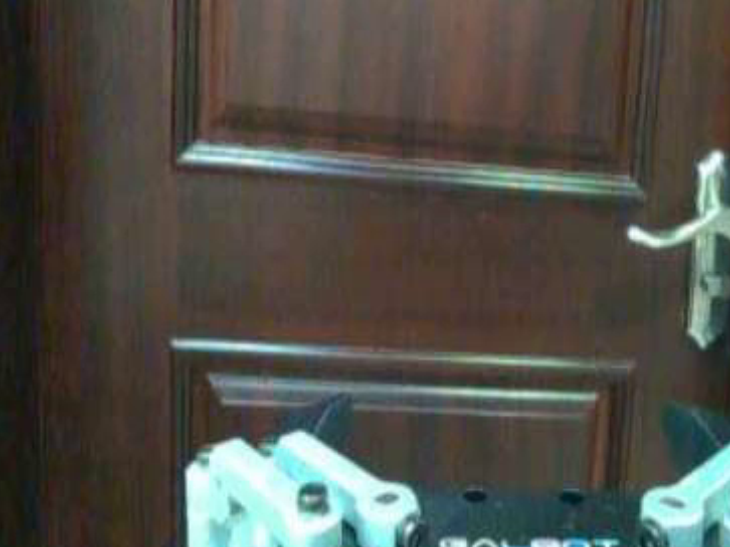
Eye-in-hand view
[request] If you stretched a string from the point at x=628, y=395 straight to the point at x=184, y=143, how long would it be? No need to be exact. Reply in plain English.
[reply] Close to 46 centimeters.
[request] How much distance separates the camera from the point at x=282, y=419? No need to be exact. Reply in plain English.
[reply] Approximately 65 centimeters.
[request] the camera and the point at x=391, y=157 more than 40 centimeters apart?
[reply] yep
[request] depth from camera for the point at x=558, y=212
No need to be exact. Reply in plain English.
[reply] Around 60 centimeters.
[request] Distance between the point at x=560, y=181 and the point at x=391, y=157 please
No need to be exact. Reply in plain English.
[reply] Roughly 16 centimeters.
